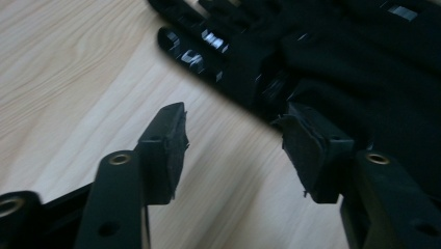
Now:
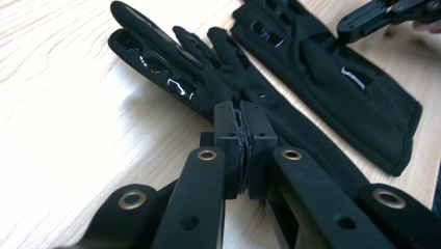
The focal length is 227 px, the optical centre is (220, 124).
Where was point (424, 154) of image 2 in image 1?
out of view
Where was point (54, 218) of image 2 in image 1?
hidden
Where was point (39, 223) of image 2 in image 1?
hidden
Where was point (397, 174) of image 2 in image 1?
out of view
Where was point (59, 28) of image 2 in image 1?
[81, 23]
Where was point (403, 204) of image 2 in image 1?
on the gripper
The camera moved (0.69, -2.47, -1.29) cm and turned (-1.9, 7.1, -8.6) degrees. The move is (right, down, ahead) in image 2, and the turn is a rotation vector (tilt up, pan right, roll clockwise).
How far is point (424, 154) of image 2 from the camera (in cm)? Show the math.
Match in image 1: out of view, so can't triangulate
Depth by eye ≈ 19.9 cm
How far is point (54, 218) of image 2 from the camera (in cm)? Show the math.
Match in image 1: hidden, so can't triangulate
Depth by eye ≈ 11.3 cm
